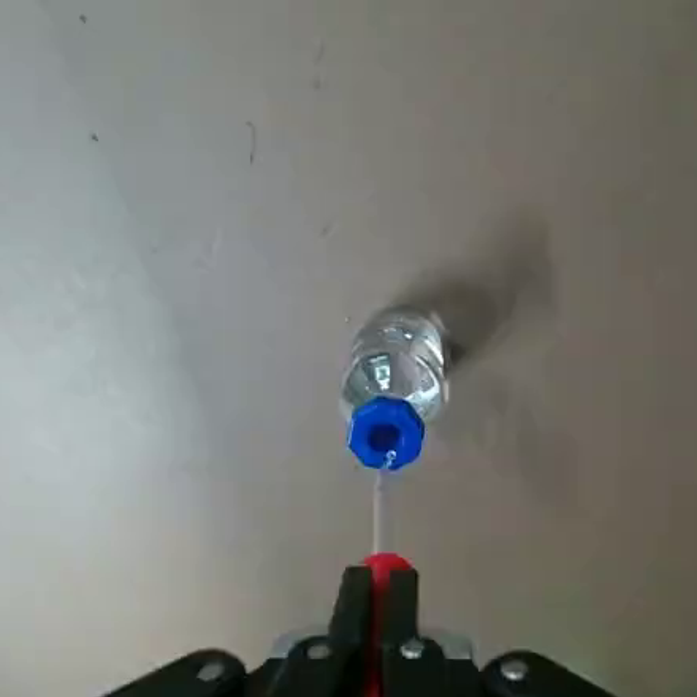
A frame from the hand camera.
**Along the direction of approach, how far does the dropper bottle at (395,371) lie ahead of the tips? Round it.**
16 cm.

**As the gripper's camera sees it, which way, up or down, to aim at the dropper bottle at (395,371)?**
Up.

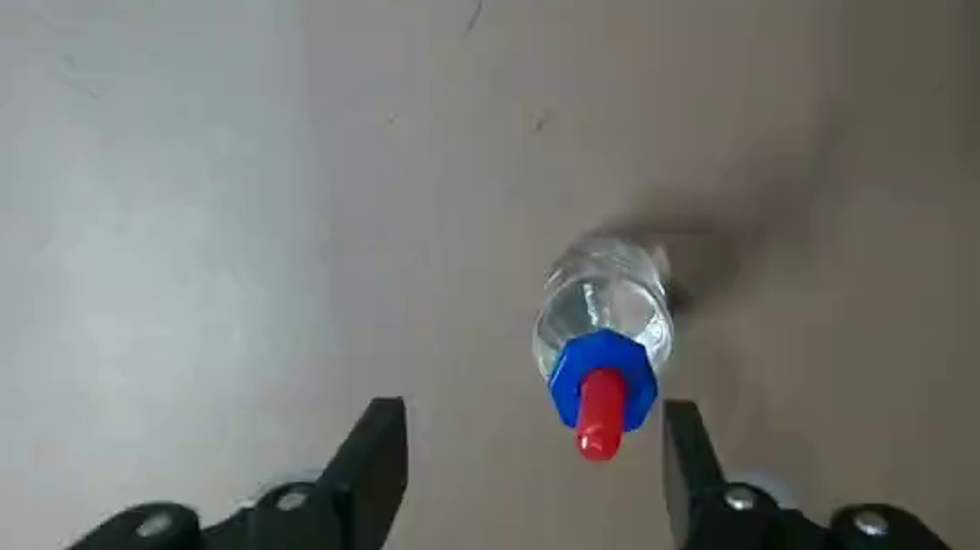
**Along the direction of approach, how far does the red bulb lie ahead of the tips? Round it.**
5 cm.

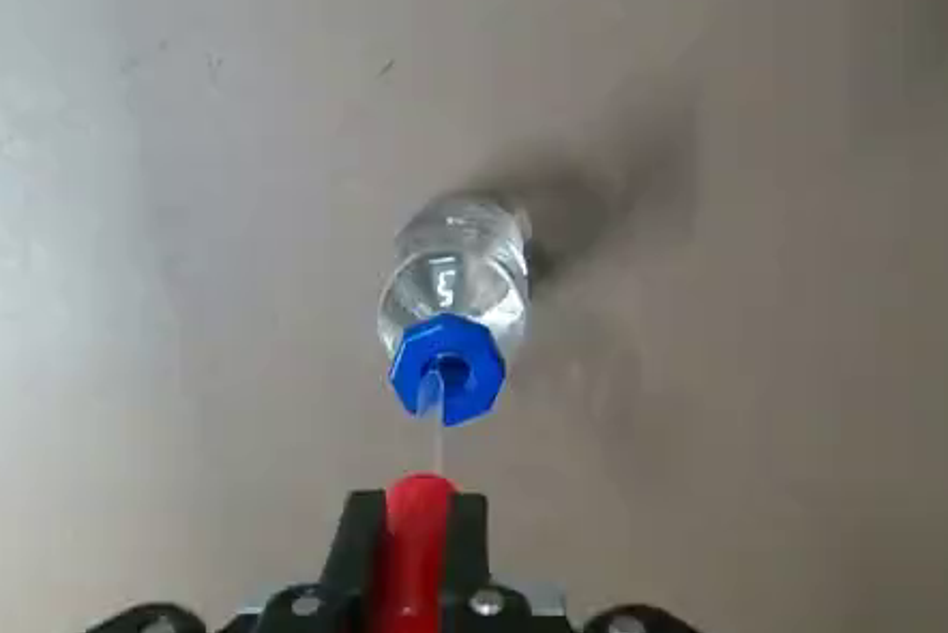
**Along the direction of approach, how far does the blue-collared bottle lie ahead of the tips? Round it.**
14 cm.

